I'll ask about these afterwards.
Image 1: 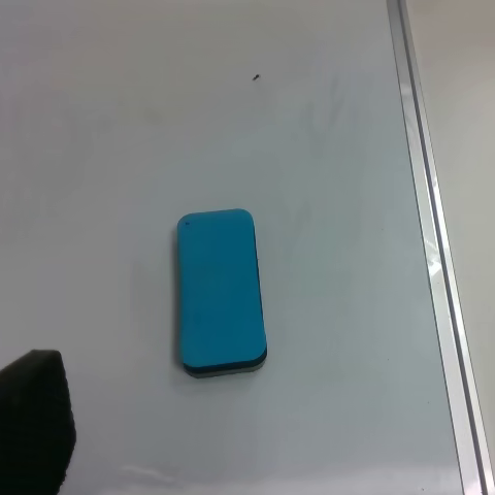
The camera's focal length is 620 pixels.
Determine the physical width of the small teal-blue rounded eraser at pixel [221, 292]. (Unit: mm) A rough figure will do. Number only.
48

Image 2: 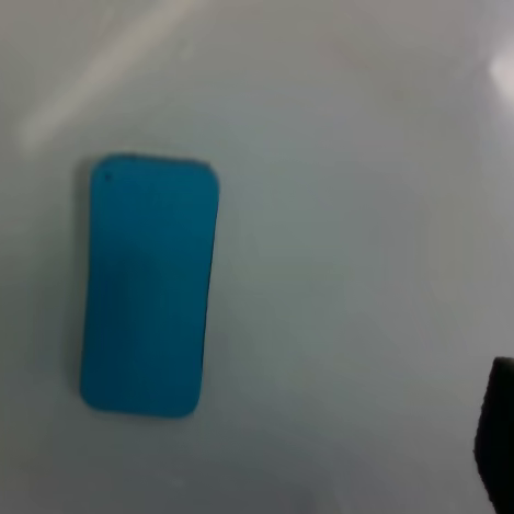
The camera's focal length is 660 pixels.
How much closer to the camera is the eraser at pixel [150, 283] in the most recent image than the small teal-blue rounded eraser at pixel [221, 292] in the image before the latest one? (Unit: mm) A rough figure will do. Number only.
127

